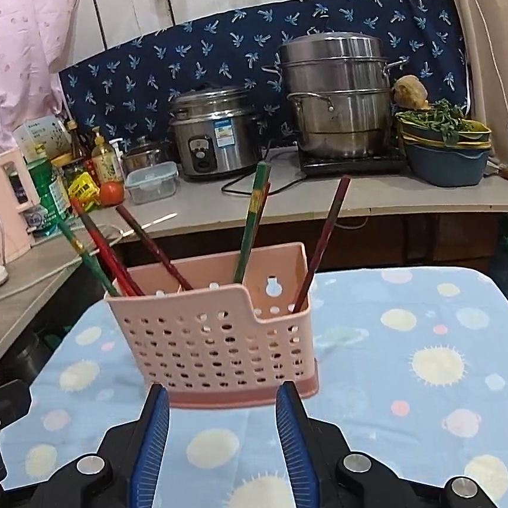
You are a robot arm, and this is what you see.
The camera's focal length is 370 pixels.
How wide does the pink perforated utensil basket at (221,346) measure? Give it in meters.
0.177 m

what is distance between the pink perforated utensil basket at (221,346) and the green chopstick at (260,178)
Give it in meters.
0.153 m

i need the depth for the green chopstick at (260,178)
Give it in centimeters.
25.9 cm

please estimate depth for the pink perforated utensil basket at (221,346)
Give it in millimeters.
333 mm

